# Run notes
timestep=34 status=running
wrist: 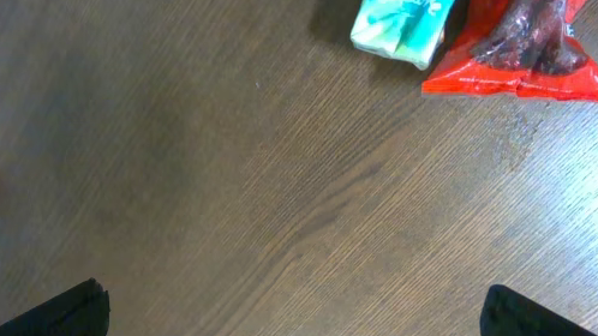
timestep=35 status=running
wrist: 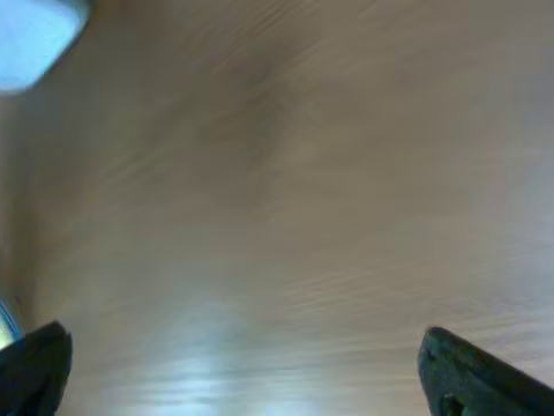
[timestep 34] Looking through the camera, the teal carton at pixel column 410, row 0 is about 23.4 cm away.
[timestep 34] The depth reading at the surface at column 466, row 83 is 22.9 cm.
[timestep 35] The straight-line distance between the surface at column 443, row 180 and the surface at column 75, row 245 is 27.4 cm.
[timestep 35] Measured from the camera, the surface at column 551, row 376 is 18.8 cm away.
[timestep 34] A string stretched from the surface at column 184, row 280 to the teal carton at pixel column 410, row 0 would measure 28.6 cm.
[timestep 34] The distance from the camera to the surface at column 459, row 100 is 28.3 cm.
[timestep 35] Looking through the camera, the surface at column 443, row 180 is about 18.3 cm away.
